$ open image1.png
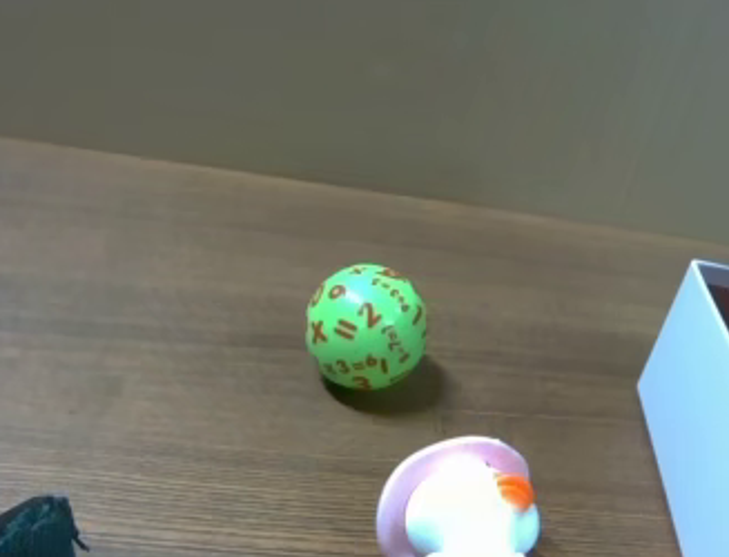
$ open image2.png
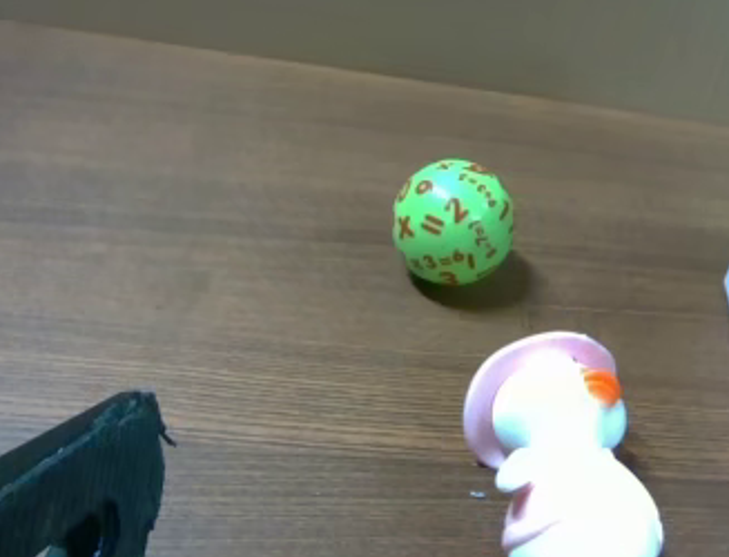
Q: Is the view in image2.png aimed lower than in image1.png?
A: yes
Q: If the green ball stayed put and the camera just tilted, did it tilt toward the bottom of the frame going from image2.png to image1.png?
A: no
